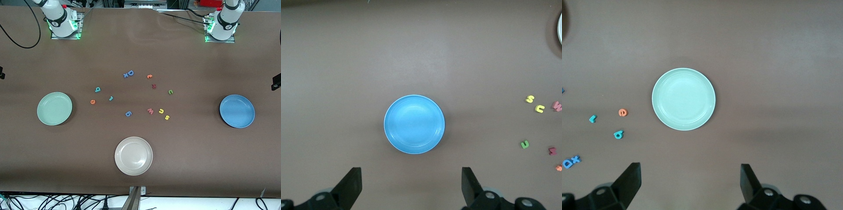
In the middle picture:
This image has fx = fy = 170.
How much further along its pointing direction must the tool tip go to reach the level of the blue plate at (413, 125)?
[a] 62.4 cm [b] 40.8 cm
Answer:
[b]
